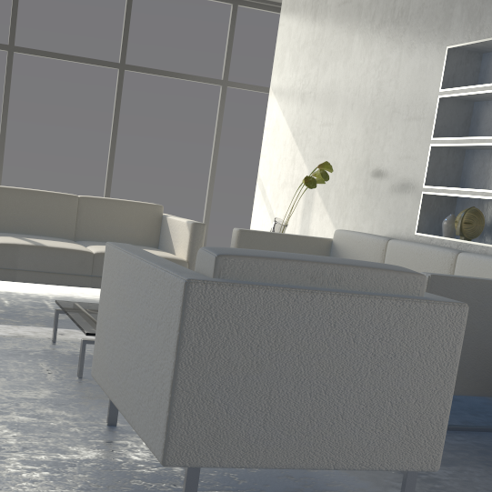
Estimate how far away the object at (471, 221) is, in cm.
410.0
